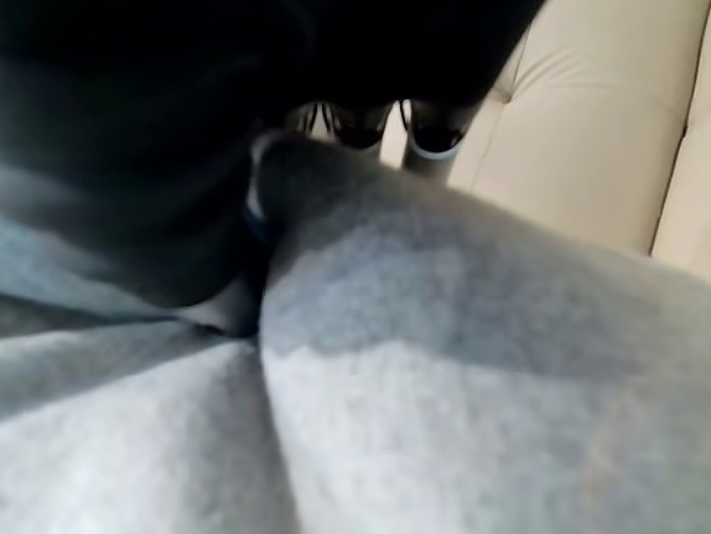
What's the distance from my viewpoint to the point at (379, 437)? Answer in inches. 2.4 in.
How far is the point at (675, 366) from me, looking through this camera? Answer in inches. 2.6 in.
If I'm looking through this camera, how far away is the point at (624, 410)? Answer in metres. 0.062 m.
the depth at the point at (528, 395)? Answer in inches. 2.4 in.
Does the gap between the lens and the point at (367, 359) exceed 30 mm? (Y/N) Y.
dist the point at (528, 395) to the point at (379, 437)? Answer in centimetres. 2.4 cm.
